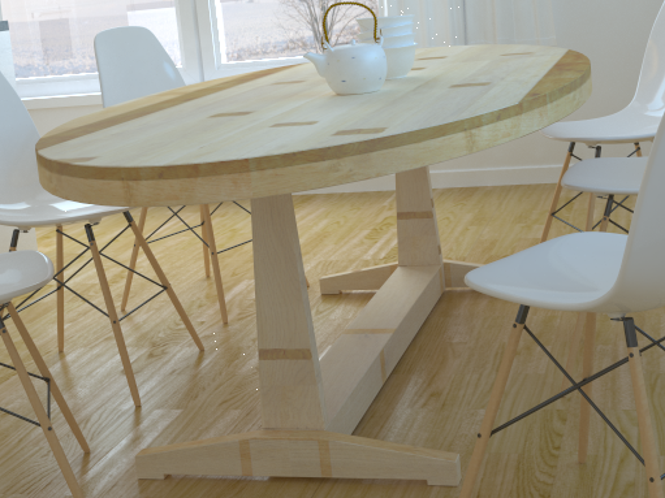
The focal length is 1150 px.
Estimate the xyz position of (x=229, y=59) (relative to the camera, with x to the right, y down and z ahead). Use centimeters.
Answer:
(-49, -91, 546)

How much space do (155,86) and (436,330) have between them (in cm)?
132

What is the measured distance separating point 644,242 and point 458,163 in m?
3.56

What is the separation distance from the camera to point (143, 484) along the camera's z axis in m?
2.46

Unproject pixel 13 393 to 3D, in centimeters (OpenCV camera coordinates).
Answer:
(-83, 37, 311)

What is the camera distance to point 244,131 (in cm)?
214

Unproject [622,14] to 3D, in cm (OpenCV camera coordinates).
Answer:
(124, -100, 481)

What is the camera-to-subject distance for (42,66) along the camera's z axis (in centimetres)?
575

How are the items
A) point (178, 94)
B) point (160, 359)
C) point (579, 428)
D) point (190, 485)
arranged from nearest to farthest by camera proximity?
point (579, 428) < point (190, 485) < point (178, 94) < point (160, 359)

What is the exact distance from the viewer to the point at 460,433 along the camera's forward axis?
8.31 feet

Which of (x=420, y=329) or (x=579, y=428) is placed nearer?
(x=579, y=428)

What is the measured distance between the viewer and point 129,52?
149 inches

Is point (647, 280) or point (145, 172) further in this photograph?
point (145, 172)

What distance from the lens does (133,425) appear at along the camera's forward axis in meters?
2.79

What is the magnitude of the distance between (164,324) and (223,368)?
0.52 meters

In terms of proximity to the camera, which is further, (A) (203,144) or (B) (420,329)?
(B) (420,329)

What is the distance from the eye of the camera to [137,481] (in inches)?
97.6

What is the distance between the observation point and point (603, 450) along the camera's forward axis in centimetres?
237

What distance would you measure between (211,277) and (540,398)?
1.68 m

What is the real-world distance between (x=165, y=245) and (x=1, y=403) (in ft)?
5.52

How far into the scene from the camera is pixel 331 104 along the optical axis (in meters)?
2.44

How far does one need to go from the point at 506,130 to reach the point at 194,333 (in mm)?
1407

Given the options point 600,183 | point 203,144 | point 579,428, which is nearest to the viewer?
point 203,144
